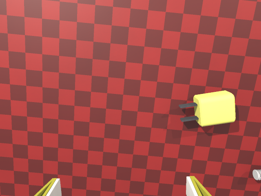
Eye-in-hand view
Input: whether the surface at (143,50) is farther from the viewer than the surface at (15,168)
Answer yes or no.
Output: no
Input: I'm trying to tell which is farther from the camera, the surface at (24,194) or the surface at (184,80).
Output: surface at (24,194)
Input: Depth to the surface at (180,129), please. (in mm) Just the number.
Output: 196
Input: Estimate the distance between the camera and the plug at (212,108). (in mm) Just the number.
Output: 170
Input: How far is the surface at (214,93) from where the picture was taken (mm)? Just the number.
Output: 177
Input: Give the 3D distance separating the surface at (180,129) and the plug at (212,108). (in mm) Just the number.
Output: 39
